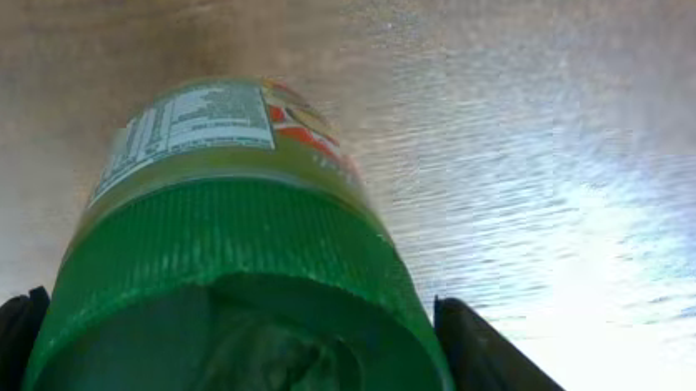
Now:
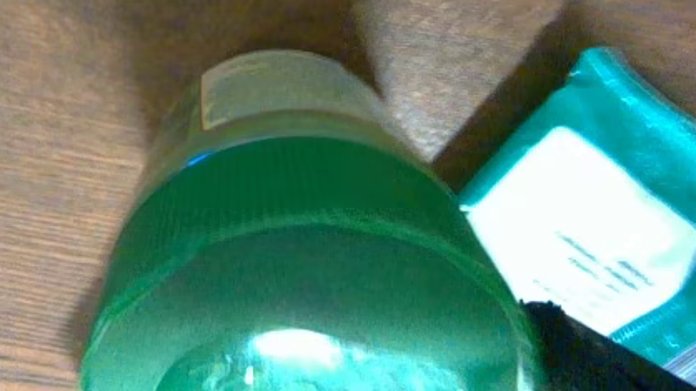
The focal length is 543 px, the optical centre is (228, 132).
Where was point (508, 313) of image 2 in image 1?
on the gripper
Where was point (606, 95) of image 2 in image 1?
out of view
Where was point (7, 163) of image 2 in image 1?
[669, 111]
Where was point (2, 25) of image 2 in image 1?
out of view
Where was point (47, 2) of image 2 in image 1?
out of view
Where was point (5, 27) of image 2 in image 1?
out of view
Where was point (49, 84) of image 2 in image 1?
out of view
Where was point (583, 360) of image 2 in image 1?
on the gripper
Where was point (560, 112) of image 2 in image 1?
out of view
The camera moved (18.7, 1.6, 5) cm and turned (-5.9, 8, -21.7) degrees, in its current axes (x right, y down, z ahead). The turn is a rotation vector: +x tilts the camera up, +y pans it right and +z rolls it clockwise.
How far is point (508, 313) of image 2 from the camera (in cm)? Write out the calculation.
Same point in image 1: it moves with the camera, so can't triangulate
Depth ≈ 7.2 cm
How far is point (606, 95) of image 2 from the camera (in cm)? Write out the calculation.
Same point in image 1: out of view, so can't triangulate
Depth ≈ 13.3 cm
